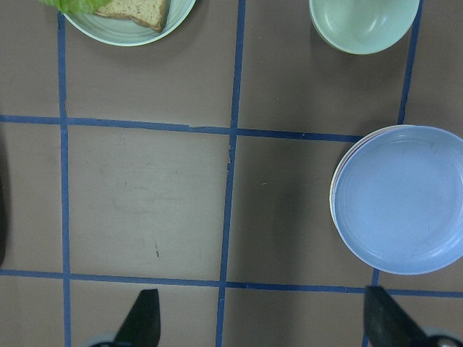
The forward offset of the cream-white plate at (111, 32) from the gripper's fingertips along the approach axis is 31.5 cm.
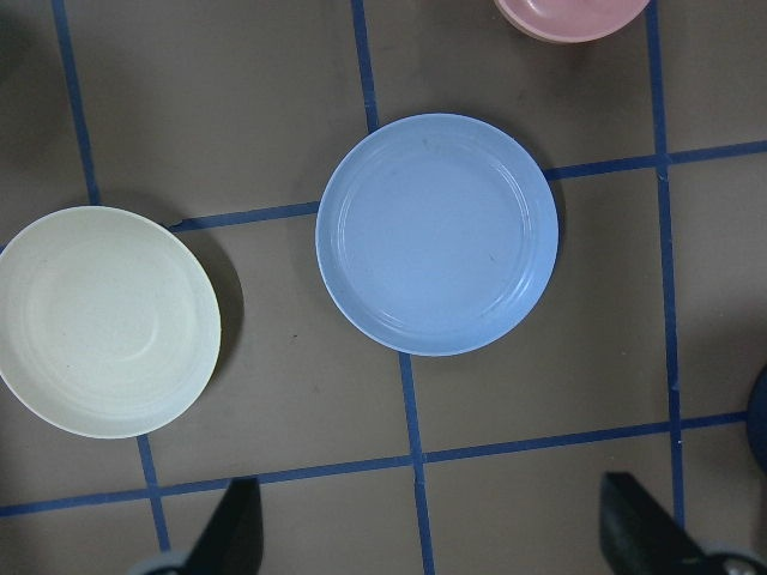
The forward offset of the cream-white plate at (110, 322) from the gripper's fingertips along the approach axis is 33.3 cm.
